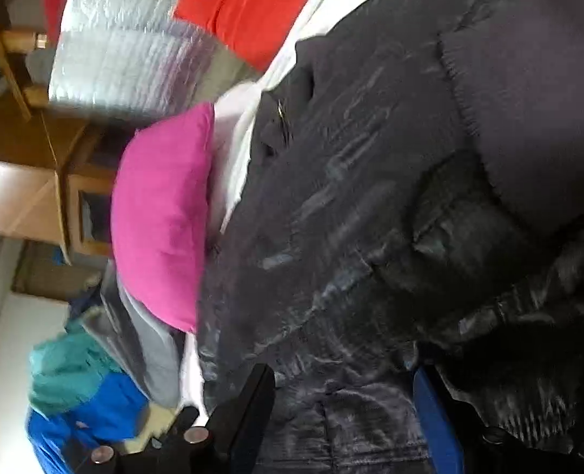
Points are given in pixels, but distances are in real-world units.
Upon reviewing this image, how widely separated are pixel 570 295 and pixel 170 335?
72.0 cm

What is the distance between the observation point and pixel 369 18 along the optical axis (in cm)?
20.9

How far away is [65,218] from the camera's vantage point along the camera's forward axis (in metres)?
0.918

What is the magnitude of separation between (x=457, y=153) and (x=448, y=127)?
1.1 cm

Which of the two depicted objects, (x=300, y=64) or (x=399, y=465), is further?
(x=300, y=64)

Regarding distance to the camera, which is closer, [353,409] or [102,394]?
[353,409]

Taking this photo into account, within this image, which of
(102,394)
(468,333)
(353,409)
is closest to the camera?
(468,333)

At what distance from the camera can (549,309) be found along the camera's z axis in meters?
0.080

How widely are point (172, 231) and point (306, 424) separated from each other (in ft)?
1.259

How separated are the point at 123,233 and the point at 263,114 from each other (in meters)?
0.393

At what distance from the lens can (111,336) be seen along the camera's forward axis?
2.609 feet

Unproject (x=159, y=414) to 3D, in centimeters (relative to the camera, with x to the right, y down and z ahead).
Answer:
(-35.9, 43.6, 72.1)

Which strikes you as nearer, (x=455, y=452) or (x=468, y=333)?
(x=455, y=452)

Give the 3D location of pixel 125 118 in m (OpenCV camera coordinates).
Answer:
(-0.538, -0.390, 0.927)

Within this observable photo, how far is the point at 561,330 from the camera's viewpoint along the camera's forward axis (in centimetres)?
7.9

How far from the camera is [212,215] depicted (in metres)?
0.536

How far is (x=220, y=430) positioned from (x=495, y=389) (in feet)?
0.308

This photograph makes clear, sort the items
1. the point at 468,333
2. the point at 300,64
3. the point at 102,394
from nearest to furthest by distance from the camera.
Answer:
1. the point at 468,333
2. the point at 300,64
3. the point at 102,394

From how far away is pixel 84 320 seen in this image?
0.827 meters

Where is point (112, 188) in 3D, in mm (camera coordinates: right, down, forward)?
(-552, -163, 908)

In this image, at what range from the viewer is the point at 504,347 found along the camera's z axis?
0.316 ft

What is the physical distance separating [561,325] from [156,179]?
1.800 ft

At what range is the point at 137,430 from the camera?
67.7 cm
